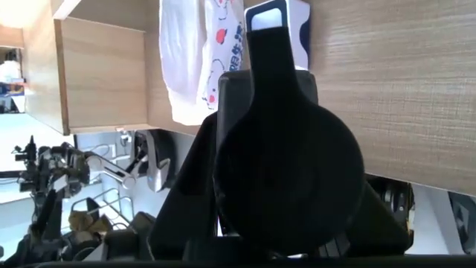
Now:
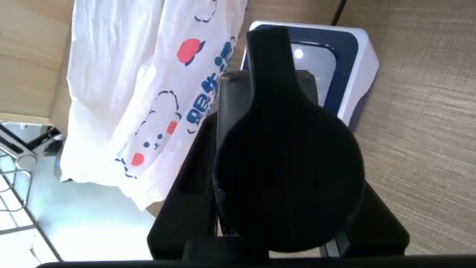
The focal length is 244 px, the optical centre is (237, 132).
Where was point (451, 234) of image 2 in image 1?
[357, 65]
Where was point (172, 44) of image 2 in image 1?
[213, 34]
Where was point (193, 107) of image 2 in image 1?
[231, 63]
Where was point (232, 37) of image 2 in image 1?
[240, 22]
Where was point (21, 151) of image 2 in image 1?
[124, 175]
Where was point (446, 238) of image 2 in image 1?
[356, 68]
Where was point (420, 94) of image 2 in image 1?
[330, 10]
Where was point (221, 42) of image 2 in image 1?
[235, 26]
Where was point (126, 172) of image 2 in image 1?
[209, 107]
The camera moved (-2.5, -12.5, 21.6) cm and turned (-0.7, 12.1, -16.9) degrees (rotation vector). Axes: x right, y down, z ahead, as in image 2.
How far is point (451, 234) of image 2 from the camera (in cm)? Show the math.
Same point in image 1: (357, 65)
Lens distortion: small
Corrected for the turn = (357, 65) rotated by (0.7, -12.1, 16.9) degrees = (312, 95)
Disparity in x = 312 - 451 = -139 px
Pixels from centre = 312 - 237 = 75 px
Depth = (focal length * move right - pixels from centre * move ahead) / disparity = (244 * (-2.5) - 75 * 21.6) / (-139) = (-610 - 1620) / (-139) = -2230 / (-139) = 16.0 cm
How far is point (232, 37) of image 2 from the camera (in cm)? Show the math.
Same point in image 1: (240, 22)
Lens distortion: small
Corrected for the turn = (240, 22) rotated by (0.7, -12.1, 16.9) degrees = (222, 16)
Disparity in y = 16 - 37 = -21 px
Pixels from centre = 16 - 132 = -116 px
Depth = (focal length * move down - pixels from centre * move ahead) / disparity = (244 * (-12.5) - (-116) * 21.6) / (-21) = (-3050 - (-2505.6)) / (-21) = -544.4 / (-21) = 25.9 cm
